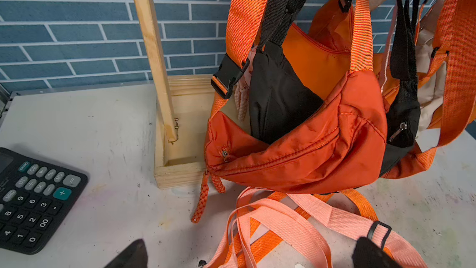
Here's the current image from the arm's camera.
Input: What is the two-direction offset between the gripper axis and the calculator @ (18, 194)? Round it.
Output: Left: 36 centimeters, down: 15 centimeters.
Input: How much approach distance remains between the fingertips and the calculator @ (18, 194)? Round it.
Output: ~18 centimeters.
